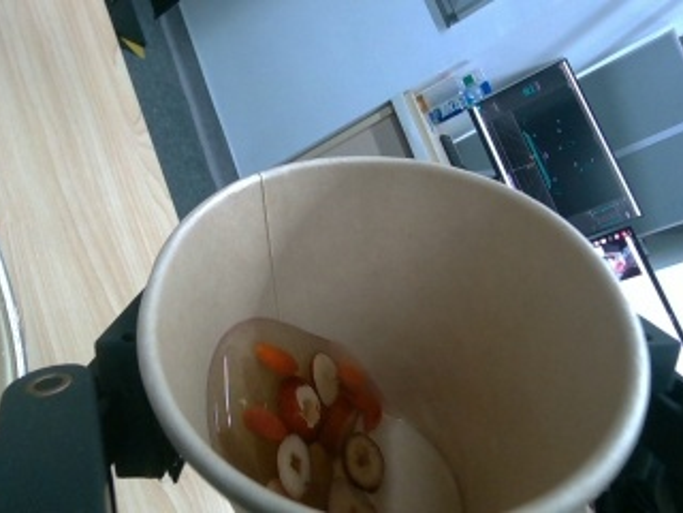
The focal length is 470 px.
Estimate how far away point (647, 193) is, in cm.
185.0
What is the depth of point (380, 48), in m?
1.440
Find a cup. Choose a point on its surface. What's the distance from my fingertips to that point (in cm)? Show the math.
Where the fingertips would meet: pixel (359, 283), depth ~ 11.2 cm
Cup: pixel (425, 311), depth ~ 11.7 cm
Ahead = object depth - fingertip depth = 11.7 - 11.2 = 0.5 cm
Right of the fingertips ~ 1.7 cm
Down from the fingertips ~ 0.7 cm
Distance = sqrt(ahead**2 + right**2 + down**2) = sqrt(0.5**2 + 1.7**2 + 0.7**2) = 1.9 cm
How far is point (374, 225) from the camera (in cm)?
10.9
